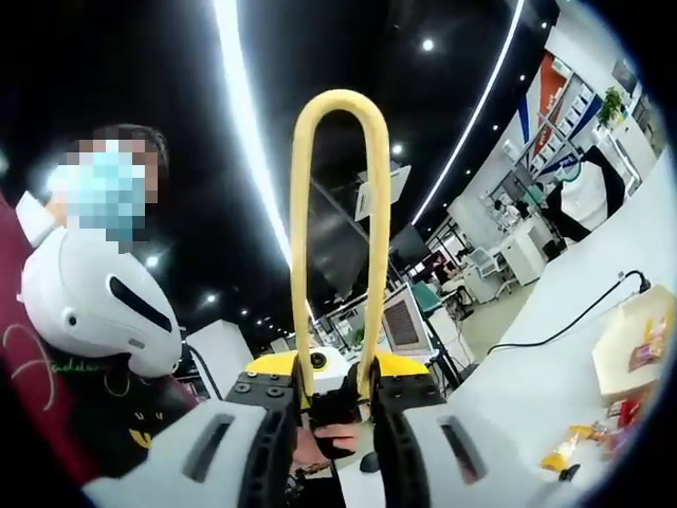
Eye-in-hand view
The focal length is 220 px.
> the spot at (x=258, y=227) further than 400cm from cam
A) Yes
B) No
B)
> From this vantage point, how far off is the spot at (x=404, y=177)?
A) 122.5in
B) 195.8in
A)
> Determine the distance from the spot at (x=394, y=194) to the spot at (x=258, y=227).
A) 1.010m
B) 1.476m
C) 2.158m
C)
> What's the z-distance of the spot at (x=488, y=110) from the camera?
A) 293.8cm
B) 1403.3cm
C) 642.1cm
A)
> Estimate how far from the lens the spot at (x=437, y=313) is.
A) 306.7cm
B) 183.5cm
B)
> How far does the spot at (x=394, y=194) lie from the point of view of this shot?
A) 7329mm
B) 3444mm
B)
